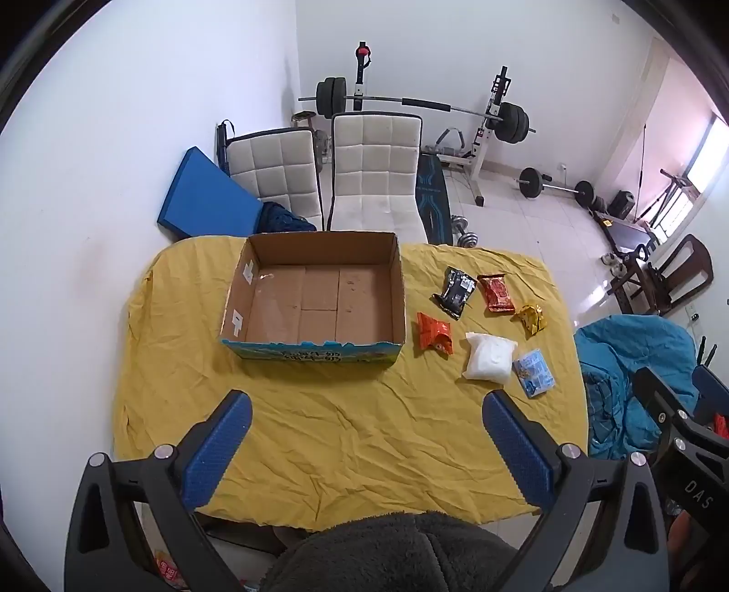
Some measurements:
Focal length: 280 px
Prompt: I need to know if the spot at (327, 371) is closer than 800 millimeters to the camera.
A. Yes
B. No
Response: A

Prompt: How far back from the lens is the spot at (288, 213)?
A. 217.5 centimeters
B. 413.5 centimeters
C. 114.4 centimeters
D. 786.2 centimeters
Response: C

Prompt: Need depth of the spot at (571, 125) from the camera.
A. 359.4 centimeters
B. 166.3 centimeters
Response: B

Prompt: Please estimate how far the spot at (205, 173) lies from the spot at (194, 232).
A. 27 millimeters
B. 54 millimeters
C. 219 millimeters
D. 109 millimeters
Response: C

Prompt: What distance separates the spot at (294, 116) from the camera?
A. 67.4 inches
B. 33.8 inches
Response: A

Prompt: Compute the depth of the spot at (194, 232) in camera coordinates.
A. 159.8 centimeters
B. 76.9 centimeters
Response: B

